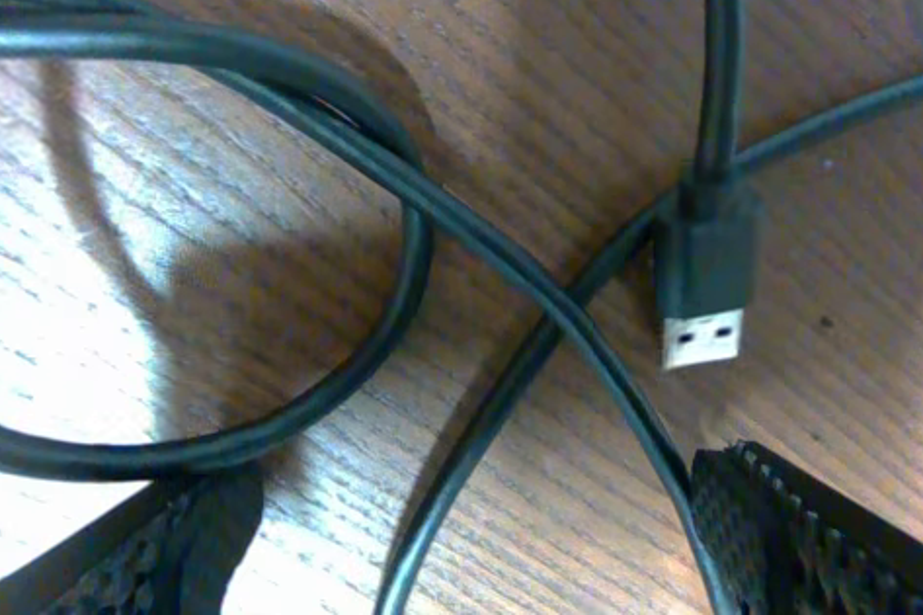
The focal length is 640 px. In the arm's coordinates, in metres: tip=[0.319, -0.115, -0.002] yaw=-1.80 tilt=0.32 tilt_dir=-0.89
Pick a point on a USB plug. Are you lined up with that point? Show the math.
USB plug: at (703, 284)
Spot straight below the gripper: (459, 469)
Offset right in the image ≈ 0.035 m
Offset up in the image ≈ 0.032 m
Image right, in the arm's axes = (cos(yaw), sin(yaw)) = (cos(-1.80), sin(-1.80)) = (-0.227, -0.974)
Image up, in the arm's axes = (-sin(yaw), cos(yaw)) = (0.974, -0.227)
Move = offset right × image right + offset up × image up = 0.035 × (-0.227, -0.974) + 0.032 × (0.974, -0.227) = (0.023, -0.041) m
Target = tip + move = (0.319, -0.115) + (0.023, -0.041) = (0.342, -0.156) m
Length of the move = √(0.023² + (-0.041)²) = 0.047 m
Lined up (within 0.02 m)? 0.047 ≥ 0.02, so no
